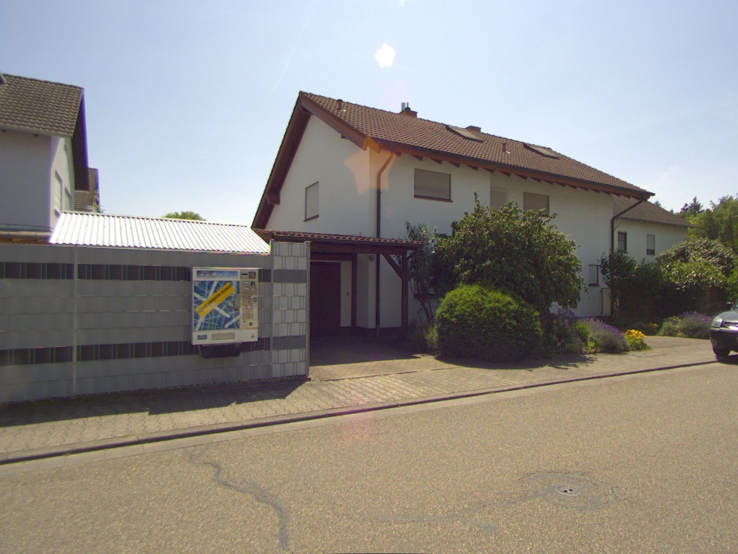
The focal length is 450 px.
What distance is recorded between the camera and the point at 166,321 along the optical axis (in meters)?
6.36

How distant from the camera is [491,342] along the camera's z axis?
28.9ft

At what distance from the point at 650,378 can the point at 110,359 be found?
27.1ft

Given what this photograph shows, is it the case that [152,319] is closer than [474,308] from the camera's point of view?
Yes

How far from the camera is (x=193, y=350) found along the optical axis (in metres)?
6.43

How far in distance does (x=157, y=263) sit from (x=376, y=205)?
26.1ft

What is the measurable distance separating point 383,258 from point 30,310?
30.5 ft

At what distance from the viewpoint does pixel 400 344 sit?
449 inches

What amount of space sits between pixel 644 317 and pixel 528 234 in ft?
32.1

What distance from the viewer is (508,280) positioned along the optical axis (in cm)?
991

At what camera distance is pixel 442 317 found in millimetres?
9783

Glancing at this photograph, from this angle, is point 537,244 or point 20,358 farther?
point 537,244

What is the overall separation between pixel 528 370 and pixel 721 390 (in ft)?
9.10

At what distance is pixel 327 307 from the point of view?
13.9 metres

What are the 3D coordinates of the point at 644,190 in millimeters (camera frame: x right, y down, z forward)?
(11620, -3492, 18886)

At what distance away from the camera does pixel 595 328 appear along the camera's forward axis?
1087cm

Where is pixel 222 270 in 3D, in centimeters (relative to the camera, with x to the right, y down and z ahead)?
(-207, -8, 648)

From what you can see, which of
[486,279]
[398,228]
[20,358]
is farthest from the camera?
[398,228]

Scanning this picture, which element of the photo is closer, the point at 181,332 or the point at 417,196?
the point at 181,332

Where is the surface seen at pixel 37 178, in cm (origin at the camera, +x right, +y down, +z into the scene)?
(-996, -283, 1395)

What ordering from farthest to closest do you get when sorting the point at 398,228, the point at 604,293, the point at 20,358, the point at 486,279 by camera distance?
the point at 604,293
the point at 398,228
the point at 486,279
the point at 20,358

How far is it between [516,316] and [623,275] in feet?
38.1

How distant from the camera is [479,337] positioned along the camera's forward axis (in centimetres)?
895
